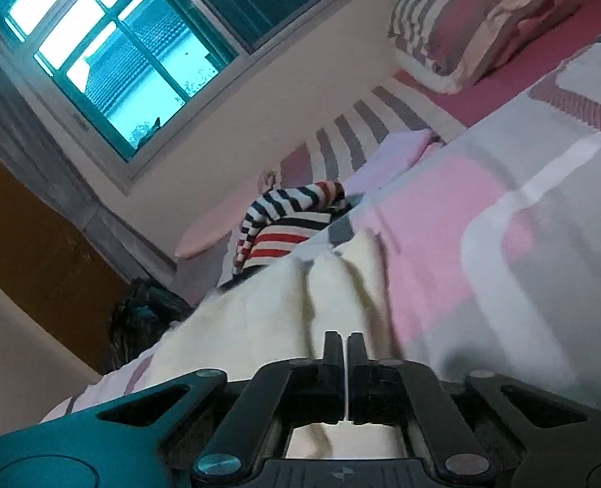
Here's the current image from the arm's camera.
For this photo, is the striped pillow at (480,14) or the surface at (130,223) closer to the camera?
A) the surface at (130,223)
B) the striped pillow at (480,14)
B) the striped pillow at (480,14)
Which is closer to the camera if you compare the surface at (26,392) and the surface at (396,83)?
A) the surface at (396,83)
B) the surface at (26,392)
A) the surface at (396,83)
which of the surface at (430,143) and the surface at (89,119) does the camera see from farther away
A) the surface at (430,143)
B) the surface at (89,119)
B) the surface at (89,119)
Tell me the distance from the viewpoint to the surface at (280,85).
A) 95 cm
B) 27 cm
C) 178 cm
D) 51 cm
C) 178 cm
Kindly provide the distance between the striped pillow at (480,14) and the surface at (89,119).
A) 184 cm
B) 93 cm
A) 184 cm
